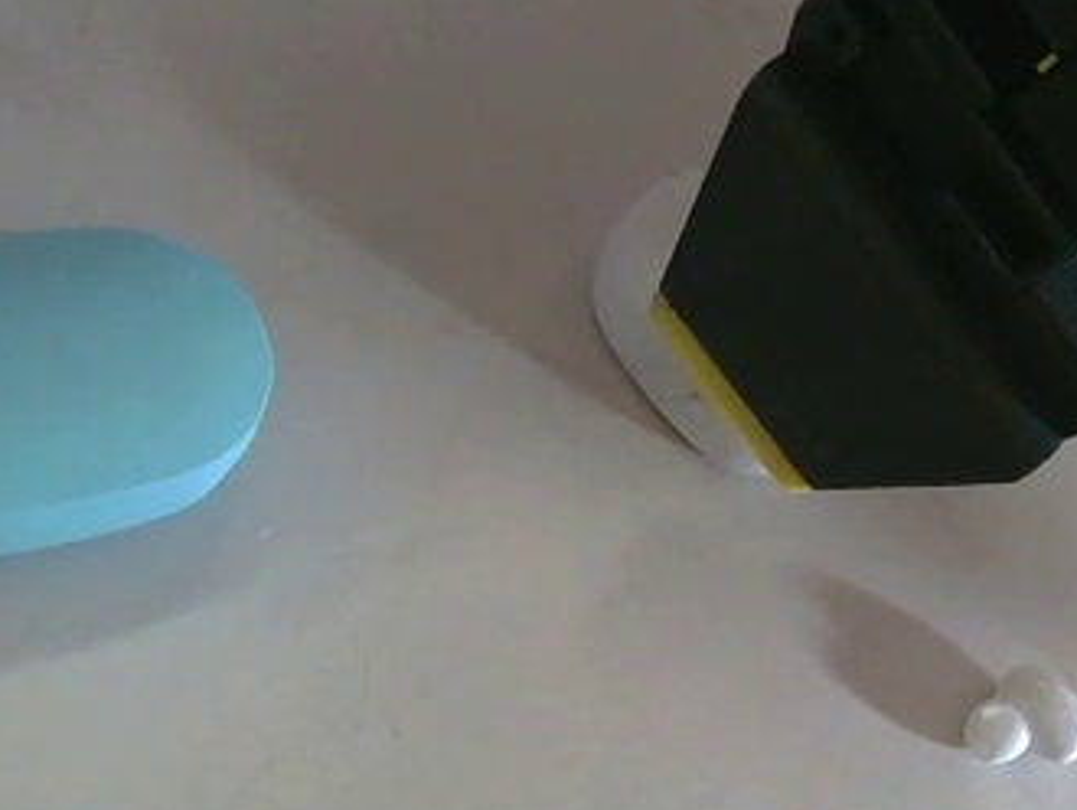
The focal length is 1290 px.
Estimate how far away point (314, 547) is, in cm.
20.4
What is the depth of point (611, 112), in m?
0.271
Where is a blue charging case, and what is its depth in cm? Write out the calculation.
Position in the image: (8, 393)
Opposite edges: (13, 234), (57, 544)
Size in pixels = sqrt((57 - 13)^2 + (544 - 234)^2) = 313 px
Real size: about 4.3 cm
Depth = focal length * real size / size in pixels = 1290 * 4.3 / 313 = 17.7 cm
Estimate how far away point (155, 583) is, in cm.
19.0
